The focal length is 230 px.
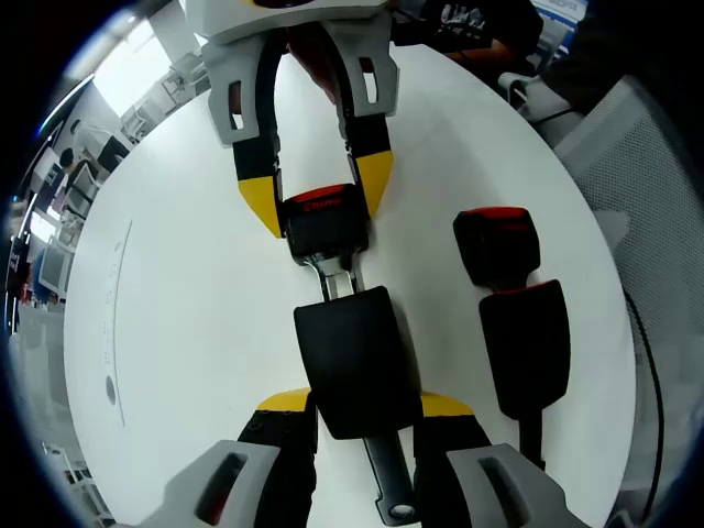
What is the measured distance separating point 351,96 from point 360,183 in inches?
1.99

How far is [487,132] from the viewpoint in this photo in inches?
6.91

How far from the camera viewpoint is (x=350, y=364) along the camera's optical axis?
10.1 cm

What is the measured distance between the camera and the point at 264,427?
67 mm

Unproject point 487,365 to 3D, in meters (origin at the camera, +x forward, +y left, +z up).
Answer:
(0.122, -0.077, -0.052)

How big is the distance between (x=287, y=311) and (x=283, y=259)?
1.49 inches

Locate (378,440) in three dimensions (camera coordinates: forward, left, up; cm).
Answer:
(10.9, -0.9, -8.9)

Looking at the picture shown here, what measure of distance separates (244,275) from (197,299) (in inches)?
2.05

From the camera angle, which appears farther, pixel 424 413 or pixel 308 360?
pixel 308 360

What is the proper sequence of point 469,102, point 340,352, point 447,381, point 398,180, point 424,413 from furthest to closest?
1. point 469,102
2. point 398,180
3. point 447,381
4. point 340,352
5. point 424,413

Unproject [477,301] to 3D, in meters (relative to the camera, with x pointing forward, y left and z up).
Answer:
(0.134, -0.073, -0.013)

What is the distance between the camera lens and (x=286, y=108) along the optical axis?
0.717 ft

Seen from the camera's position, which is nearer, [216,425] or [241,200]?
[216,425]

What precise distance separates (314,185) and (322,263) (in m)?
0.08

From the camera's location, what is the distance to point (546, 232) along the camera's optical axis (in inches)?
5.56

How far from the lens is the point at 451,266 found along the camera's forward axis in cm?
14.2

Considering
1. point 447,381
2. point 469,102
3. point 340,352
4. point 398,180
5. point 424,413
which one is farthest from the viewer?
point 469,102

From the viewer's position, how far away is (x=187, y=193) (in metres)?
0.20

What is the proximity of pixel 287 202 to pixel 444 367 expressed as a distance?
0.14 meters

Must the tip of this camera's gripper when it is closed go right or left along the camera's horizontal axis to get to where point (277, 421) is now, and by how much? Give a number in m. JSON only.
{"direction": "left", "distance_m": 0.035}

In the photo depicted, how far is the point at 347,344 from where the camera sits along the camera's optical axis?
0.338 feet

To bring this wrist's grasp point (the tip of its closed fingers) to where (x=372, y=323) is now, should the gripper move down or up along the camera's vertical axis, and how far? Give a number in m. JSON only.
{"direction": "up", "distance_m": 0.039}

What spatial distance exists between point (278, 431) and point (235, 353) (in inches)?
3.76

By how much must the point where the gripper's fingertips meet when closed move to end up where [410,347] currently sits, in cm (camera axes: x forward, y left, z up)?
(1.6, -2.5, 1.9)

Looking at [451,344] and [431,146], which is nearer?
[451,344]

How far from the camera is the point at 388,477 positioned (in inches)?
3.94

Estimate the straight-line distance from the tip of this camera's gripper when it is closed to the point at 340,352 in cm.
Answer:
3.2
